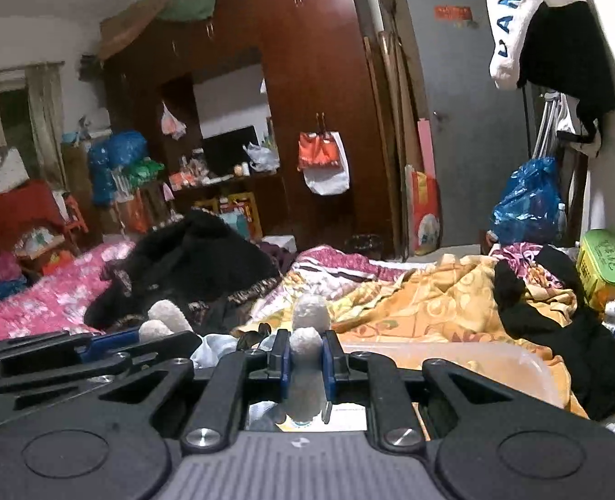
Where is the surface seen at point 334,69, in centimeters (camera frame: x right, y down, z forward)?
(18.7, -123.4, 208.7)

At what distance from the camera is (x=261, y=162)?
266.2 cm

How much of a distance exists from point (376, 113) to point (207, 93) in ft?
5.971

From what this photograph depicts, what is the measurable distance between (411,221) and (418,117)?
81.0 centimetres

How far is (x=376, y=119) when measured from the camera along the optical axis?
2134 mm

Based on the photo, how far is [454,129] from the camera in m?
2.225

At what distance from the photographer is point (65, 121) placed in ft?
8.958

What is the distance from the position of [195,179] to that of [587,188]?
9.563ft

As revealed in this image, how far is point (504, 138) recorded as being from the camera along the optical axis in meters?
2.116

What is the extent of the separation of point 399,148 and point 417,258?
83.8 centimetres

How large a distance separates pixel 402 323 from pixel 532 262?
0.513 metres

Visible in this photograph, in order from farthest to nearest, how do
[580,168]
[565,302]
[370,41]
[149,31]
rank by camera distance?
[149,31] > [370,41] > [580,168] > [565,302]

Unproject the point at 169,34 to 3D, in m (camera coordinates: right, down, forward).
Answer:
(-1.204, -1.896, 2.369)

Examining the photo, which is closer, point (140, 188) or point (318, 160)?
point (318, 160)

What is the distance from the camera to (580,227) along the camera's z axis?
1.137m

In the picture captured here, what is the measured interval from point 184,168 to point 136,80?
1.045m

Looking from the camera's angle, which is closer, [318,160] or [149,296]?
[149,296]

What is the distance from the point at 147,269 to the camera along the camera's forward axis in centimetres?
129.8

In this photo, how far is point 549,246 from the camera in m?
0.942

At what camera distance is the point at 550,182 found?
1232mm

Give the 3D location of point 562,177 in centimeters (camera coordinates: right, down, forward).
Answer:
(116.7, -33.7, 120.8)

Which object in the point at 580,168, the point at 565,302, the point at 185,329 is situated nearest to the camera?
the point at 185,329
